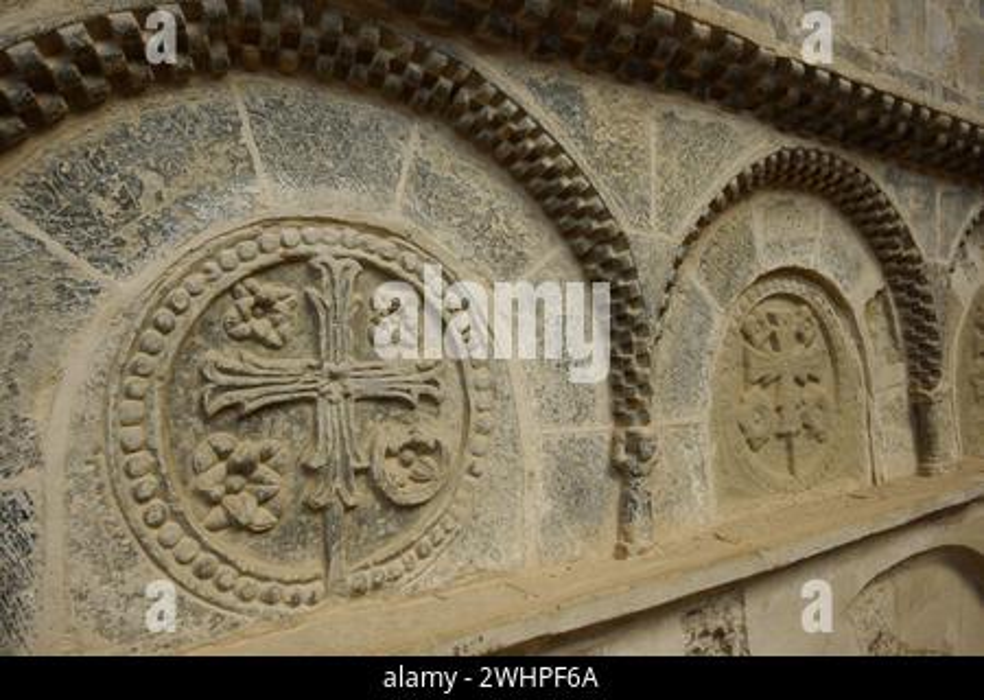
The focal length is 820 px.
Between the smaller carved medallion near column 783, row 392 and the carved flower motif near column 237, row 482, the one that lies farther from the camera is the smaller carved medallion.
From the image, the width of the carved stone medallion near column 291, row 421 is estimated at 2 feet.
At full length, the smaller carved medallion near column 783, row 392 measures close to 2 feet.
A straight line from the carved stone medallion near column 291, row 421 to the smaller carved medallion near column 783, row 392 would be 4 feet long.
